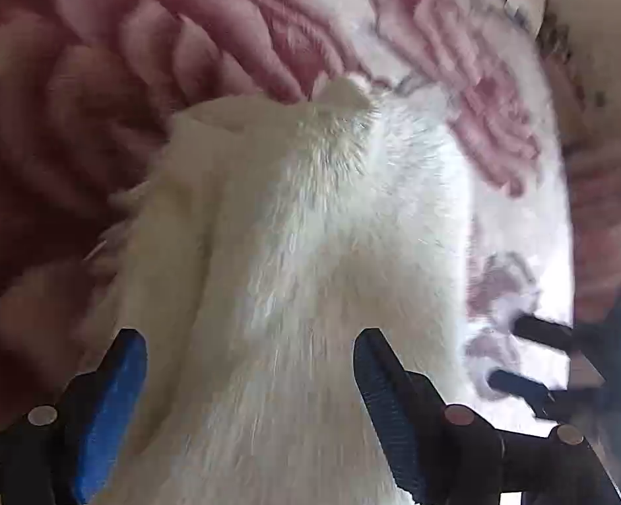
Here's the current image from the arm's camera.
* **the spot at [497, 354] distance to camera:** 455 millimetres
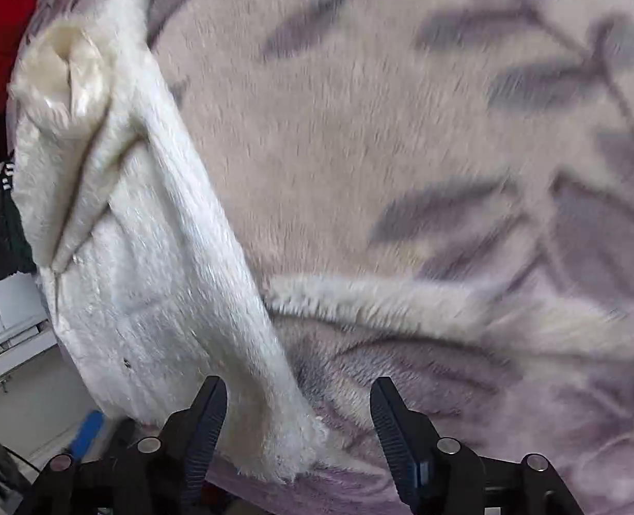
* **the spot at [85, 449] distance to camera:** 170 millimetres
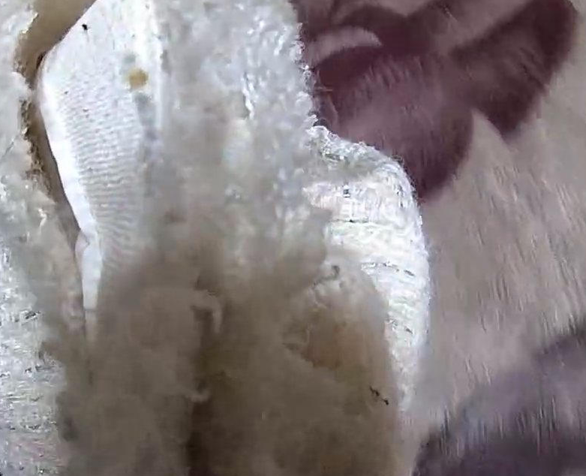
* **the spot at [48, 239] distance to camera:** 98 millimetres
